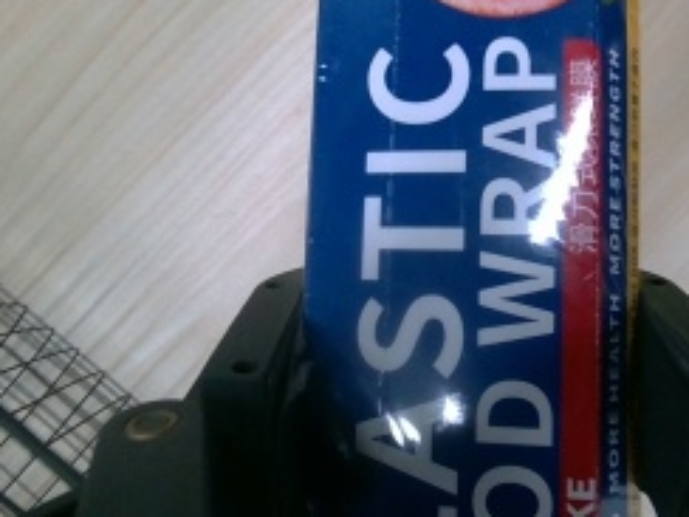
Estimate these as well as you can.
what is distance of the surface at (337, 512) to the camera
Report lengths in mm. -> It's about 84 mm away.
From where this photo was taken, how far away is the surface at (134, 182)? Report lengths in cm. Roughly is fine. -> Estimated at 28 cm.
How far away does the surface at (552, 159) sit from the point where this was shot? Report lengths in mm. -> About 83 mm from the camera.
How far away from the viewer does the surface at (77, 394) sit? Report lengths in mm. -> Maybe 289 mm.
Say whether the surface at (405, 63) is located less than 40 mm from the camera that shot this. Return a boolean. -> false
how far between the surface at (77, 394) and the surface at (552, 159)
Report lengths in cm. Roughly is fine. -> Just about 27 cm.
